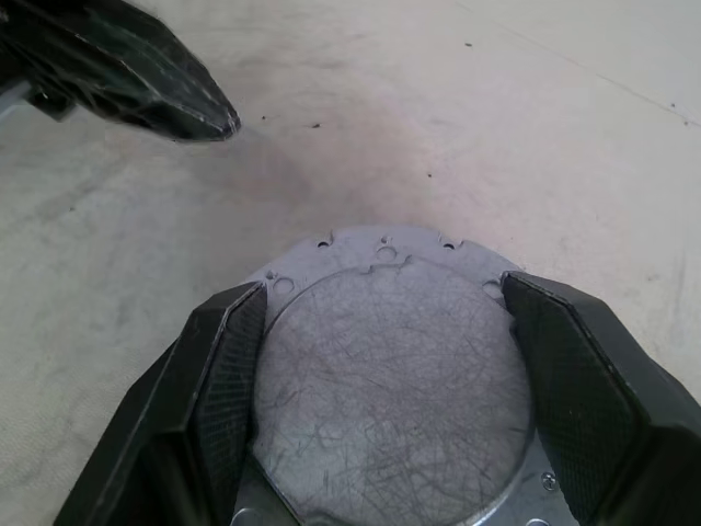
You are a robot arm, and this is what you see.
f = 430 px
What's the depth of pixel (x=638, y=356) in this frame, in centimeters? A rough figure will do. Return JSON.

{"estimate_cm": 6}

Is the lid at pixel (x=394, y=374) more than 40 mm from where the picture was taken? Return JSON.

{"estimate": true}

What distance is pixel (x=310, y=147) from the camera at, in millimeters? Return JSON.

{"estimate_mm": 146}

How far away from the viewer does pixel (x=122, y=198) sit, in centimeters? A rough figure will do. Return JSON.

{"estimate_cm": 13}

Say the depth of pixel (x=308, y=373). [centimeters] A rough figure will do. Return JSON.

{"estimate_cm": 8}

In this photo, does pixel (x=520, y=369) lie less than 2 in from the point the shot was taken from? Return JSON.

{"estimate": false}

